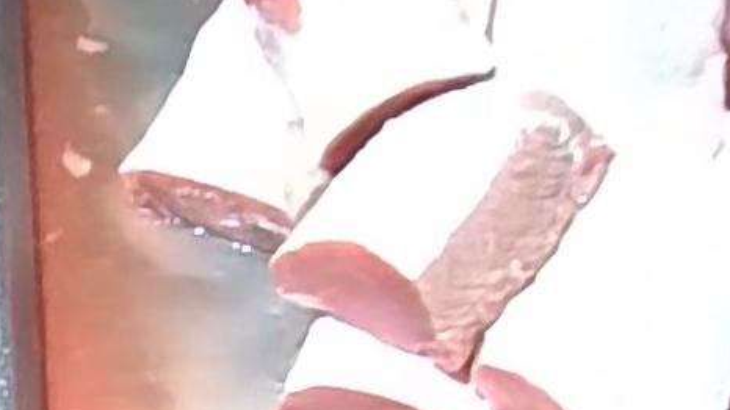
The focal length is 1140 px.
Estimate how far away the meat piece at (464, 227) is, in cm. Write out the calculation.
Endpoints: (544, 88), (359, 330)
Real size ≈ 15.8 cm
Apparent size = √((544 - 359)² + (330 - 88)²) = 305 px
Distance from the camera = focal length × real size / apparent size = 1140 × 15.8 / 305 = 59.1 cm
